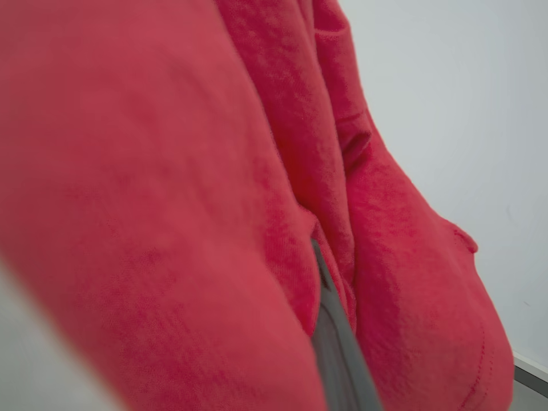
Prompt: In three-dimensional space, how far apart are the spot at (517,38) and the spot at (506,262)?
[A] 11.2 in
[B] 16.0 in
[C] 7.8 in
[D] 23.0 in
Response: [B] 16.0 in

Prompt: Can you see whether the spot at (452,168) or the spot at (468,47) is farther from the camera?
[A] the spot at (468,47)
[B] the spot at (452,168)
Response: [B] the spot at (452,168)

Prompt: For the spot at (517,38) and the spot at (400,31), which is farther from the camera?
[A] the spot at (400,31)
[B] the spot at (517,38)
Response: [A] the spot at (400,31)

